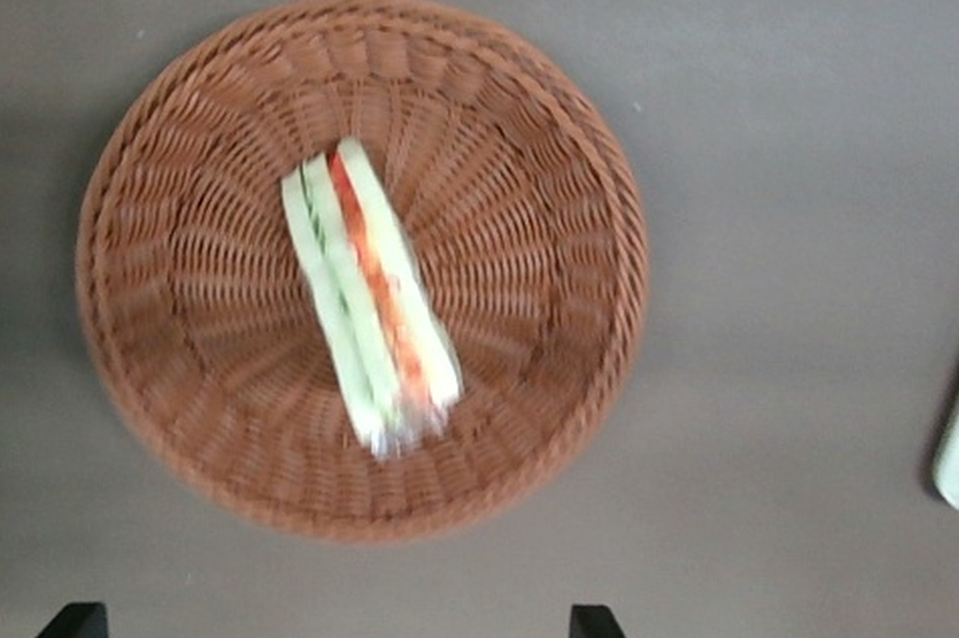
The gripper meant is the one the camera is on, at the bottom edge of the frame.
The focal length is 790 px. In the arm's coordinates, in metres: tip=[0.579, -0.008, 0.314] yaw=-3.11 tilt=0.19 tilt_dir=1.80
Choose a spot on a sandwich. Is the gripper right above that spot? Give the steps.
Sandwich: at (366, 297)
Spot straight below the gripper: (355, 320)
Error right in the picture ≈ 0.005 m
Error up in the picture ≈ 0.008 m
Picture right, in the arm's axes = (cos(yaw), sin(yaw)) = (cos(-3.11), sin(-3.11)) = (-1.000, -0.032)
Picture up, in the arm's axes = (-sin(yaw), cos(yaw)) = (0.032, -1.000)
Move = error right × picture right + error up × picture up = 0.005 × (-1.000, -0.032) + 0.008 × (0.032, -1.000) = (-0.005, -0.008) m
New position = tip + move = (0.579, -0.008) + (-0.005, -0.008) = (0.574, -0.016) m
Distance to move = √((-0.005)² + (-0.008)²) = 0.009 m
Lined up (within 0.02 m)? 0.009 < 0.02, so yes
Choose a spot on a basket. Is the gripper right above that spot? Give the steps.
Basket: at (188, 134)
Spot straight below the gripper: (355, 320)
Error right in the picture ≈ -0.082 m
Error up in the picture ≈ 0.079 m
Picture right, in the arm's axes = (cos(yaw), sin(yaw)) = (cos(-3.11), sin(-3.11)) = (-1.000, -0.032)
Picture up, in the arm's axes = (-sin(yaw), cos(yaw)) = (0.032, -1.000)
Move = error right × picture right + error up × picture up = -0.082 × (-1.000, -0.032) + 0.079 × (0.032, -1.000) = (0.085, -0.076) m
New position = tip + move = (0.579, -0.008) + (0.085, -0.076) = (0.664, -0.084) m
Distance to move = √(0.085² + (-0.076)²) = 0.114 m
Lined up (within 0.02 m)? 0.114 ≥ 0.02, so no
